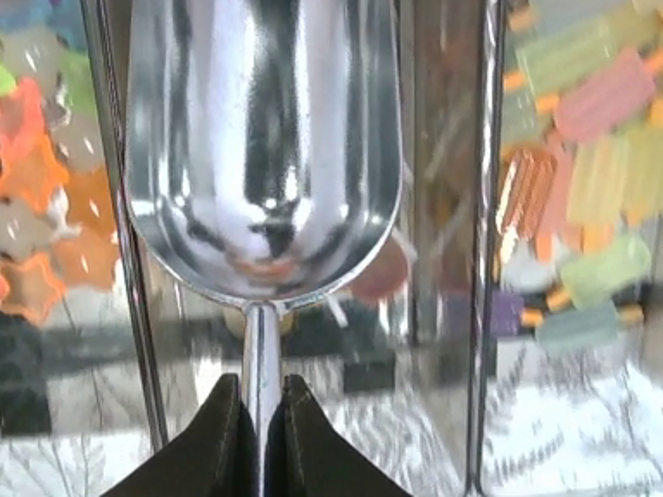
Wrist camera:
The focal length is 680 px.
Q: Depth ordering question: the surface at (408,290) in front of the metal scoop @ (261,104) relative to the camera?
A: No.
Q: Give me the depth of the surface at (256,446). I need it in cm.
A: 10.5 centimeters.
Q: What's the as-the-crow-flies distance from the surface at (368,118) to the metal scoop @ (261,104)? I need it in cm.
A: 2.0 centimeters.
